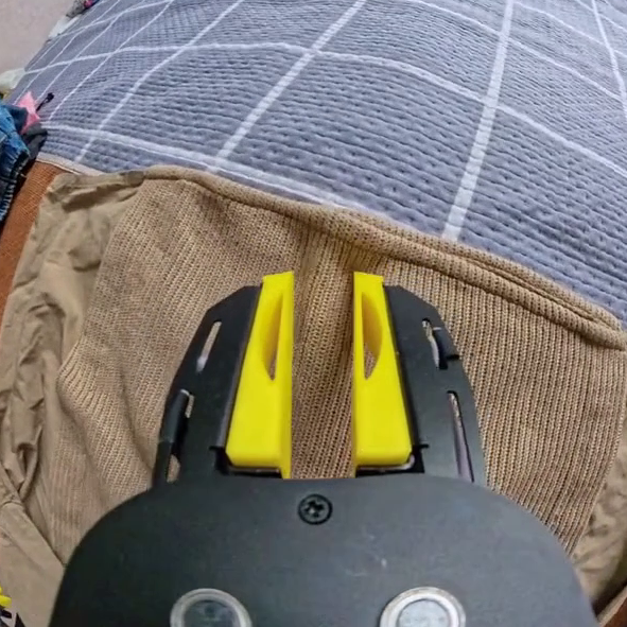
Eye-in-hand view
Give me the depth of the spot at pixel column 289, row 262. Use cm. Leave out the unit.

24.3

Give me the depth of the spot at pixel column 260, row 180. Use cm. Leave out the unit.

26.8

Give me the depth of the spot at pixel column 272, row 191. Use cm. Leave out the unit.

26.3

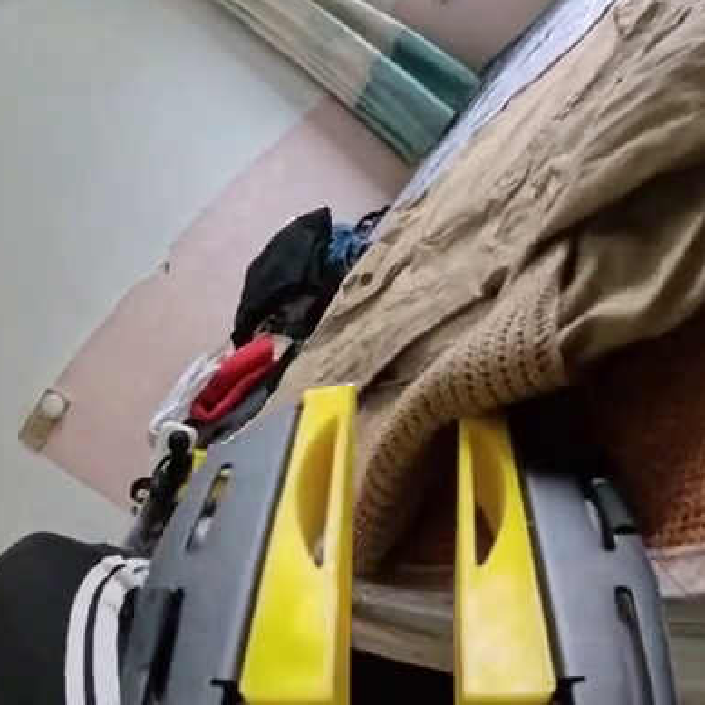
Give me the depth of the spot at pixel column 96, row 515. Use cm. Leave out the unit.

188.9

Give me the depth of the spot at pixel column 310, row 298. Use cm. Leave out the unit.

130.1

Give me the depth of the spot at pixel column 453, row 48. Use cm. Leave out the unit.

253.1

